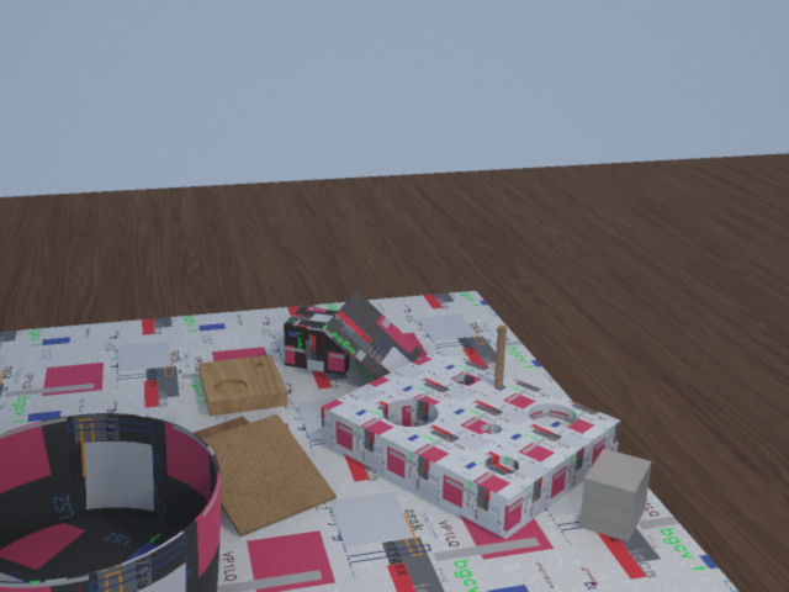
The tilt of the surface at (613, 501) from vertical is 0 degrees.
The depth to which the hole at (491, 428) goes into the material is 0.9 cm.
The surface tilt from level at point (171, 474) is 86 degrees.
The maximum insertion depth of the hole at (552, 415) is 1.5 cm.
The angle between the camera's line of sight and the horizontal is 23 degrees.
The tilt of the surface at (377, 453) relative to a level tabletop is 90 degrees.
